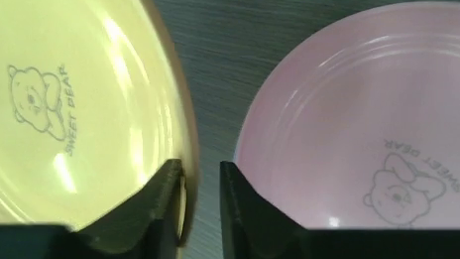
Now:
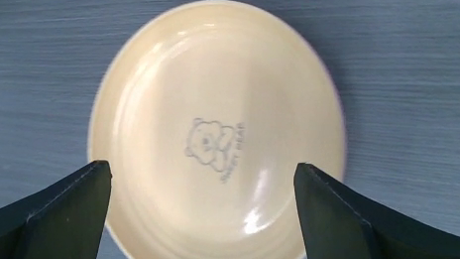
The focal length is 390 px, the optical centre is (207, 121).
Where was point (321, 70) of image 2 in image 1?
out of view
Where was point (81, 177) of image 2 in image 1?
on the gripper
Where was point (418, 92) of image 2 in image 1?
out of view
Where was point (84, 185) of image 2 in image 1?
on the gripper
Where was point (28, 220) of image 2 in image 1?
on the gripper
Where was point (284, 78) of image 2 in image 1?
out of view
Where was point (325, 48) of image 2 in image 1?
out of view
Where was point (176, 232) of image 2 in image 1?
out of view
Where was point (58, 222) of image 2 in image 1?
on the gripper
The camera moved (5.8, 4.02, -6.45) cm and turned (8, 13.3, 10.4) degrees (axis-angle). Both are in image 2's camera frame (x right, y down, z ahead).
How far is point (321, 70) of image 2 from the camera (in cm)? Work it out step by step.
In image 1: out of view, so can't triangulate
Depth by eye ≈ 23.1 cm
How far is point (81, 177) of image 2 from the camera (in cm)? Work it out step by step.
In image 1: it moves with the camera, so can't triangulate
Depth by eye ≈ 11.9 cm
